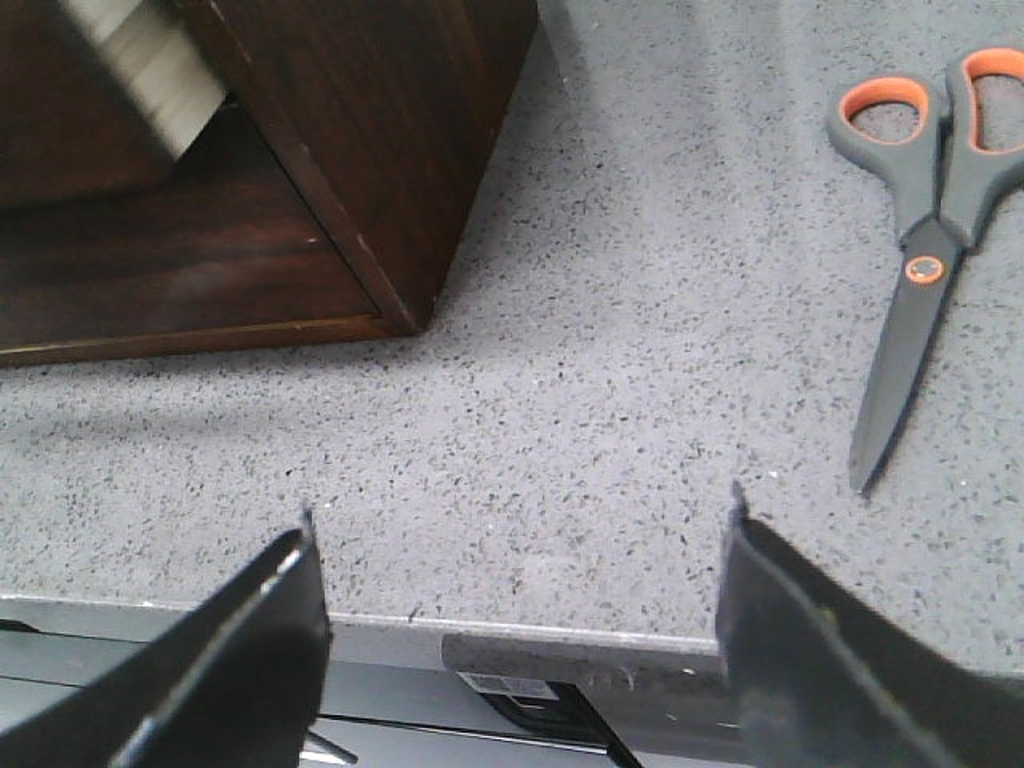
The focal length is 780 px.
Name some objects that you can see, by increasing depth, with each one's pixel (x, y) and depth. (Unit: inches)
dark brown wooden box: [332, 199], 10.8 in
gray scissors: [944, 184], 10.9 in

